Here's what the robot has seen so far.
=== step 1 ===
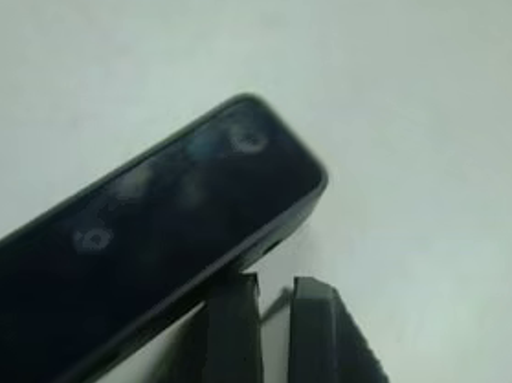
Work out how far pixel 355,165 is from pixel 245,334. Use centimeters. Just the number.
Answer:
6.3
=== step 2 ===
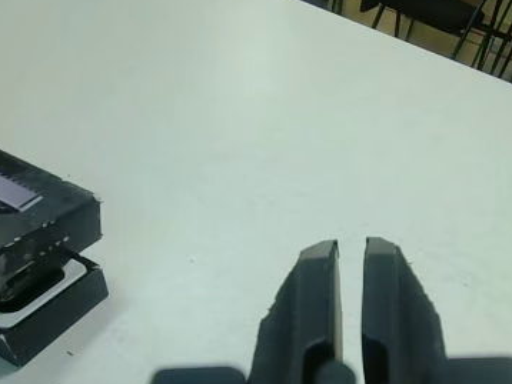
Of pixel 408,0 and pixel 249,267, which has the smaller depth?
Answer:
pixel 249,267
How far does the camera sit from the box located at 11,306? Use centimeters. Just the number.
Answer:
19.5
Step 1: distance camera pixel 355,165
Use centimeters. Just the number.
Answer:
14.1
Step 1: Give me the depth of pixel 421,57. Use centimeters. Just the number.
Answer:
16.1
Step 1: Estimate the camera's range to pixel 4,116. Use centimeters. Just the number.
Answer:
13.2
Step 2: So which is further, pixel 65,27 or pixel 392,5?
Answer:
pixel 392,5
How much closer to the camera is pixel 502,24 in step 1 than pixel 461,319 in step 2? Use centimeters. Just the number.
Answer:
5.9
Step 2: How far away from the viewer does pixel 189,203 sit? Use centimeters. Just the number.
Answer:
29.9
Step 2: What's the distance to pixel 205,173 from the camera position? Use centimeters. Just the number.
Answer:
32.8
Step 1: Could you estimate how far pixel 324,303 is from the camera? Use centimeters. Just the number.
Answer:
9.9
